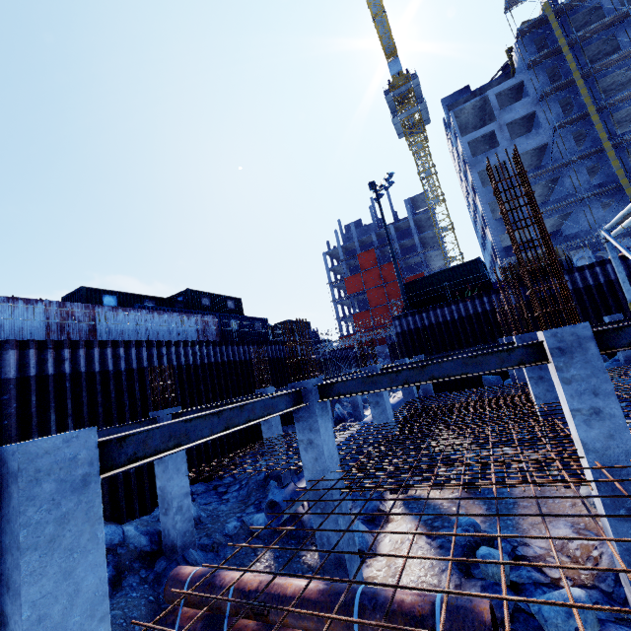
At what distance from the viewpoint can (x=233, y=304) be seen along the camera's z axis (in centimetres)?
2806

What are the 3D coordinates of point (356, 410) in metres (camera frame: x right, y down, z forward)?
(2.85, 6.63, 22.00)

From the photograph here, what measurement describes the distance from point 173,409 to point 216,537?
4402 millimetres

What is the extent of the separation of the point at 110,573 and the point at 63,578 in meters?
7.62

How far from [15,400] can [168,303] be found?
611 inches

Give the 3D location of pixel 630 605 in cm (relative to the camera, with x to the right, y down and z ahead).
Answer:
(480, 442, 480)

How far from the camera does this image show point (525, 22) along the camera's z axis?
110 feet

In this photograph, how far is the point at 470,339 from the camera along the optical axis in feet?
69.5

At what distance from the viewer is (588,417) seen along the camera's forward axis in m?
4.77

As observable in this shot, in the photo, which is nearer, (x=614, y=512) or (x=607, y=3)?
(x=614, y=512)

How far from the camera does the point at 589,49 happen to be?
33375mm

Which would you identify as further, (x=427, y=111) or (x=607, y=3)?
(x=427, y=111)

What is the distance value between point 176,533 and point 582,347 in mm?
10261

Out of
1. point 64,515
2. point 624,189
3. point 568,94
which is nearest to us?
point 64,515

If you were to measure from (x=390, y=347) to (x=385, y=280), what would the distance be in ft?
97.7

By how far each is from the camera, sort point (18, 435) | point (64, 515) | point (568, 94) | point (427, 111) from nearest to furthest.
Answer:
point (64, 515), point (18, 435), point (568, 94), point (427, 111)

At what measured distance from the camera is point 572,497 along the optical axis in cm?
379

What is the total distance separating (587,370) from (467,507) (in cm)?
607

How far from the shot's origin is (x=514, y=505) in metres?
8.45

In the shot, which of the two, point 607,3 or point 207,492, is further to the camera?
point 607,3

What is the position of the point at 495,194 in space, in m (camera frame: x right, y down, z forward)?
(3.43, -2.30, 6.02)

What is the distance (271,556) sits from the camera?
30.4 feet

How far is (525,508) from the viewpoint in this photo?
8.20 m
